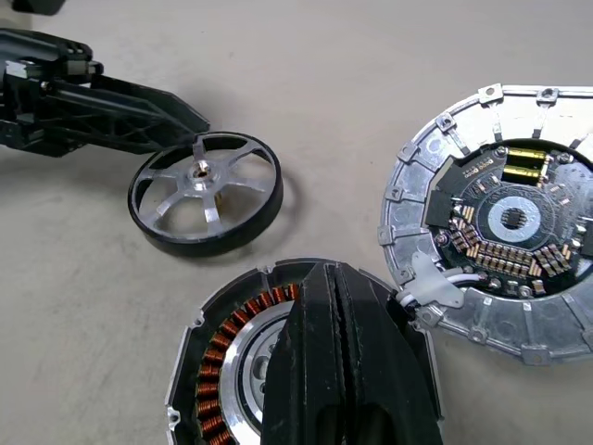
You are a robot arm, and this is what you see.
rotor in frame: Yes.
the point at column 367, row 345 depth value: 0.068 m.
